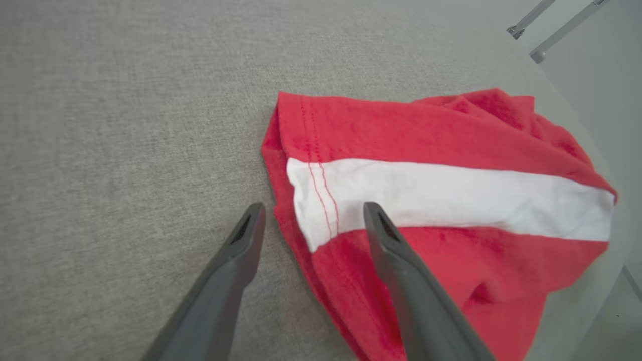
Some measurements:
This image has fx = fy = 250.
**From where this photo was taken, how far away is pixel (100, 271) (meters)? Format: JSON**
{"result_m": 0.094}

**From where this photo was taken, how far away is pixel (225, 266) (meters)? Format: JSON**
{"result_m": 0.072}

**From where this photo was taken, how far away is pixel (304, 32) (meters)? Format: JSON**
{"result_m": 0.204}

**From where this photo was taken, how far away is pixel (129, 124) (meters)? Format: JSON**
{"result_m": 0.120}

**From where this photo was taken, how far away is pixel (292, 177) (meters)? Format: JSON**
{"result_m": 0.115}

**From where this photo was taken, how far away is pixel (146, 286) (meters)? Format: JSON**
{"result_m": 0.098}

